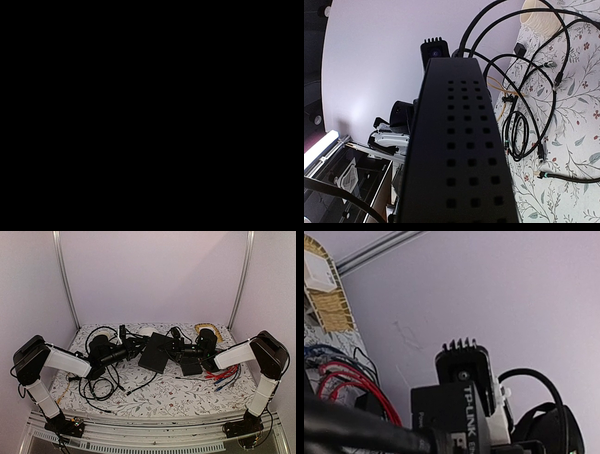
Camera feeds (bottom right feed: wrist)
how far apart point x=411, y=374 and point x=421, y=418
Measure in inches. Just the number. 25.9
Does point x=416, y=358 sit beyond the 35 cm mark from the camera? Yes
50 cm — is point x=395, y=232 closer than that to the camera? No
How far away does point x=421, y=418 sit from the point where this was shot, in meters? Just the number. 0.114
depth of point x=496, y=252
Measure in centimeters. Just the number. 77.1
